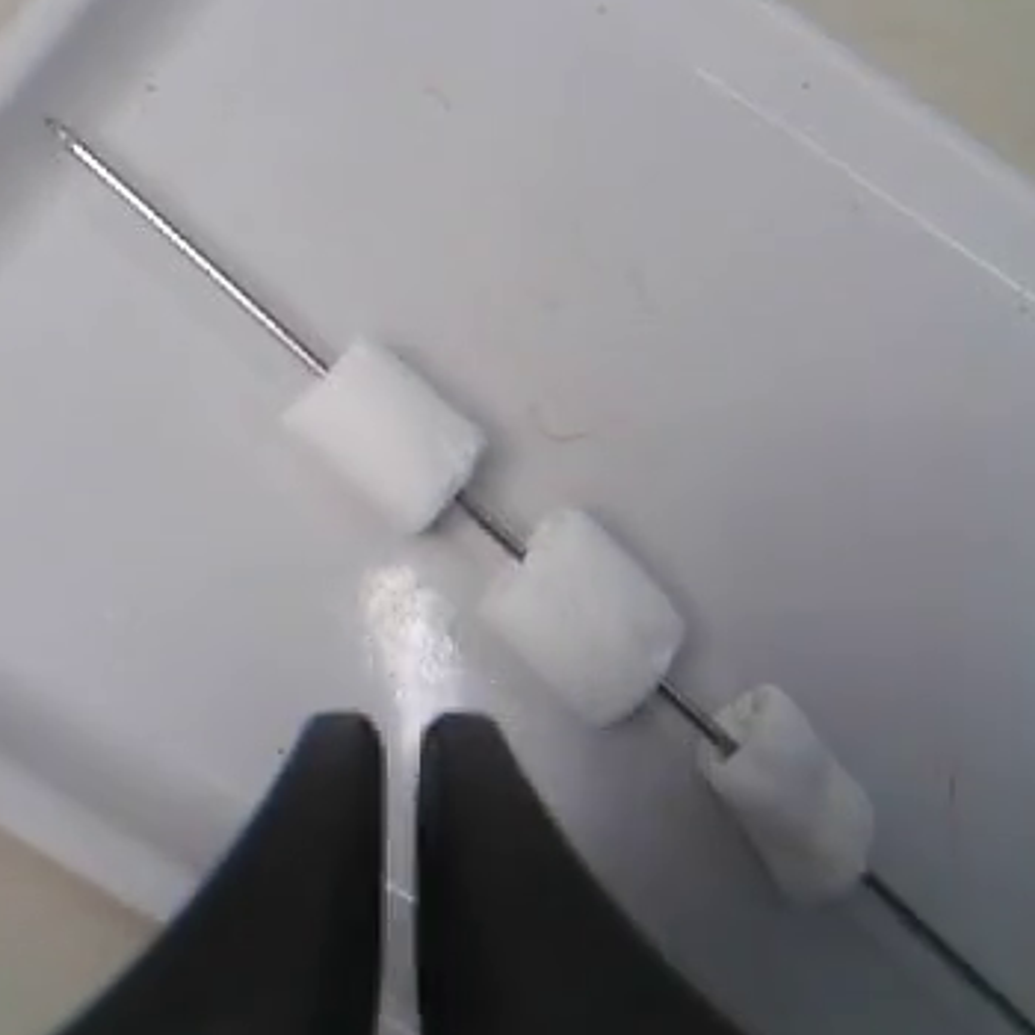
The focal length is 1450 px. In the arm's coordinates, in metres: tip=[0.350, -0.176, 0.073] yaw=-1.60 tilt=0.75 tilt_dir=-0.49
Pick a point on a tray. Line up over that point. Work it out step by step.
Tray: pixel (959, 486)
Spot straight below the gripper: (177, 835)
Offset right in the image ≈ 0.138 m
Offset up in the image ≈ 0.061 m
Image right, in the arm's axes = (cos(yaw), sin(yaw)) = (cos(-1.60), sin(-1.60)) = (-0.029, -1.000)
Image up, in the arm's axes = (-sin(yaw), cos(yaw)) = (1.000, -0.029)
Move = offset right × image right + offset up × image up = 0.138 × (-0.029, -1.000) + 0.061 × (1.000, -0.029) = (0.057, -0.140) m
Goal = tip + move = (0.350, -0.176) + (0.057, -0.140) = (0.407, -0.316) m
Length of the move = √(0.057² + (-0.140)²) = 0.151 m
Lined up before moving (within 0.02 m)? 0.151 ≥ 0.02, so no
